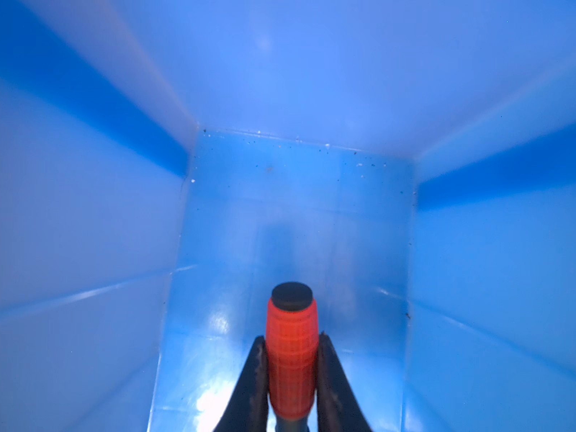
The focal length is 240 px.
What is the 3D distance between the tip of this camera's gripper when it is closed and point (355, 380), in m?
0.058

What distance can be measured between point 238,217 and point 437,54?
0.340 feet

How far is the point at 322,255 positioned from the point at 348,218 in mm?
24

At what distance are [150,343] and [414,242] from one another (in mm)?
141

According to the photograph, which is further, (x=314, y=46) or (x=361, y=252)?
(x=361, y=252)

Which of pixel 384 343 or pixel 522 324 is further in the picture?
pixel 384 343

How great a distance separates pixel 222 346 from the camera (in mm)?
128

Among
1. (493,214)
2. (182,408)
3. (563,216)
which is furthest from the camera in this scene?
(182,408)

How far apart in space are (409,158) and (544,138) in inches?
2.57

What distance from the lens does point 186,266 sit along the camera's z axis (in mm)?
129

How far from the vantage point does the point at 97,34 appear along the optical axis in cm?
6.1

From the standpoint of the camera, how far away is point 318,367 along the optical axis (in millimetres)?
75

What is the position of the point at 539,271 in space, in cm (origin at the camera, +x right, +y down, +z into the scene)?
(7.1, 1.5, 6.7)

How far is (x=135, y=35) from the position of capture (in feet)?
0.233

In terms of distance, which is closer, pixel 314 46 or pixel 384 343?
pixel 314 46

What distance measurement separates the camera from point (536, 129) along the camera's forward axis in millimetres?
68

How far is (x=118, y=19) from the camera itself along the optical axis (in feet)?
0.214

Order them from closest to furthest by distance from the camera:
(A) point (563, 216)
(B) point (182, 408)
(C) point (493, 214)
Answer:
(A) point (563, 216)
(C) point (493, 214)
(B) point (182, 408)

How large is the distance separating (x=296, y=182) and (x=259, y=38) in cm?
7.4

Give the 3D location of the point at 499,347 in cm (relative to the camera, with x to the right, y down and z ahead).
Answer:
(6.8, 4.0, 7.7)

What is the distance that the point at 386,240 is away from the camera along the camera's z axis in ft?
0.434

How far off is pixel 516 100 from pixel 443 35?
0.124 ft

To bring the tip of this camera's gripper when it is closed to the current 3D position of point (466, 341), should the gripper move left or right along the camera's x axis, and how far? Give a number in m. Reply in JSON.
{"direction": "right", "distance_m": 0.066}

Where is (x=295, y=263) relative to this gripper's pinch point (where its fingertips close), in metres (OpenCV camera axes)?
(0.002, -0.024, 0.035)

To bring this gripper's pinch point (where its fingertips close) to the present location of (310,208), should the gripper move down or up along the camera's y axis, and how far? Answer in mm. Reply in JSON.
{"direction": "up", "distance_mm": 52}

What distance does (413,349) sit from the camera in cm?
12.4

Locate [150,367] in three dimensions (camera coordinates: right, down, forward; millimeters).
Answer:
(-66, 68, 120)
